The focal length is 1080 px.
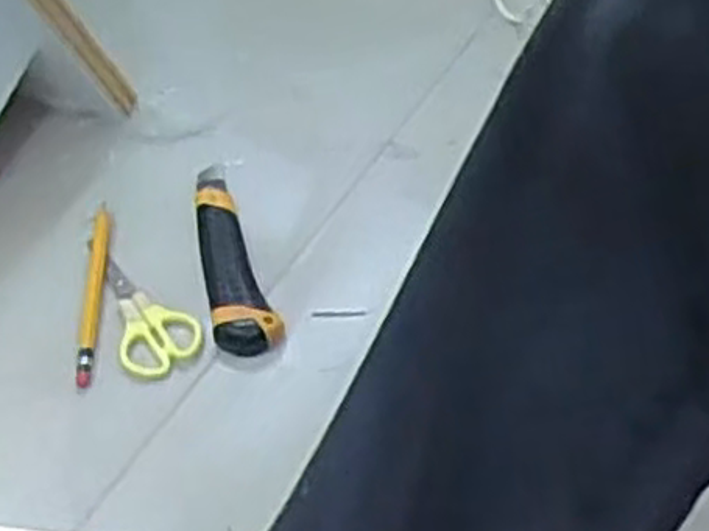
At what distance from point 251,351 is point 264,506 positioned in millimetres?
102

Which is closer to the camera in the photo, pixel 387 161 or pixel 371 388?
pixel 371 388

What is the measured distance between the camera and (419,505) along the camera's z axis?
355 mm

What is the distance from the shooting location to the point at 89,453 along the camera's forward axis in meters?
0.626

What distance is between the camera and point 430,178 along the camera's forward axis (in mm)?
759

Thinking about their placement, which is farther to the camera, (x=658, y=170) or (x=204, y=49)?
(x=204, y=49)

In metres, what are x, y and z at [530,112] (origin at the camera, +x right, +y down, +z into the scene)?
(0.056, -0.049, 0.348)

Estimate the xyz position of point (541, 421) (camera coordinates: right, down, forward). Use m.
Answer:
(0.059, 0.049, 0.351)

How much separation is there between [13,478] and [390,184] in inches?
12.41

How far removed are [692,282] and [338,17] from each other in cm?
100.0

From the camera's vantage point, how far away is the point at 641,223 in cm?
34.3

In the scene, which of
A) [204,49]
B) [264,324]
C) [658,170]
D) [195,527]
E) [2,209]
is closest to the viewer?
[658,170]

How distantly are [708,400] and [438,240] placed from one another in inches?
3.93

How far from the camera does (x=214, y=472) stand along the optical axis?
0.610 metres

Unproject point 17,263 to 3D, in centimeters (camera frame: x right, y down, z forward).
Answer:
(-23.3, -0.1, 74.0)

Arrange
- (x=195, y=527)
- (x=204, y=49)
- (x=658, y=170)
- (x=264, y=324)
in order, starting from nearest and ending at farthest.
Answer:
1. (x=658, y=170)
2. (x=195, y=527)
3. (x=264, y=324)
4. (x=204, y=49)

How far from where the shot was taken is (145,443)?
0.628m

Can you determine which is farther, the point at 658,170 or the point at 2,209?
the point at 2,209

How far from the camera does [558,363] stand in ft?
1.146

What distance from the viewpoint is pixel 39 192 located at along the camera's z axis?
2.473 ft

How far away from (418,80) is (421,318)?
1120 millimetres

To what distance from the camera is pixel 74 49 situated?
0.737 m

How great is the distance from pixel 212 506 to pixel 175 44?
2.309 feet
